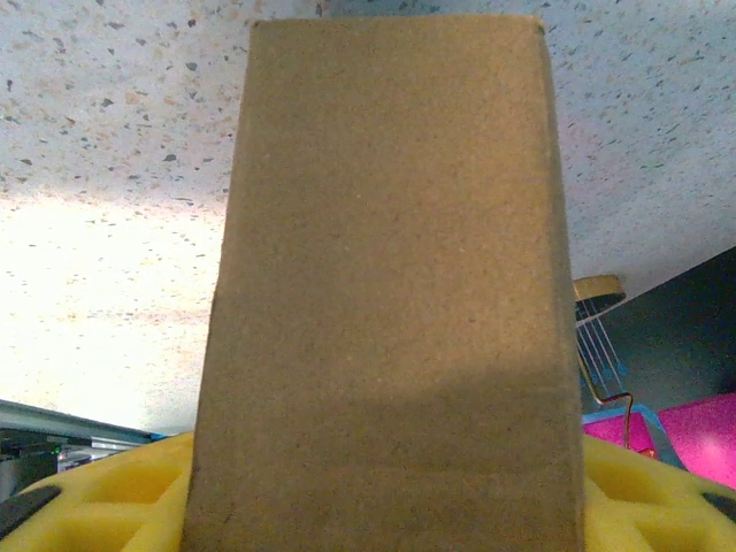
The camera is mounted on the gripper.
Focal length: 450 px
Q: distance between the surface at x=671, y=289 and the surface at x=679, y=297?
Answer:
14 mm.
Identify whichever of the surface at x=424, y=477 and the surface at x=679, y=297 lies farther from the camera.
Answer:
The surface at x=679, y=297.
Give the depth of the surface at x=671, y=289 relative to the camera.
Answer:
563 mm.
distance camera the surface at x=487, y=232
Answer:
65 mm.
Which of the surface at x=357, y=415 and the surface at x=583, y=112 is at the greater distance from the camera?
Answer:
The surface at x=583, y=112.
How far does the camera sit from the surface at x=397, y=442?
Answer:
61 mm.
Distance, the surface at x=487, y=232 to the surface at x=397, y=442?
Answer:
32 mm.
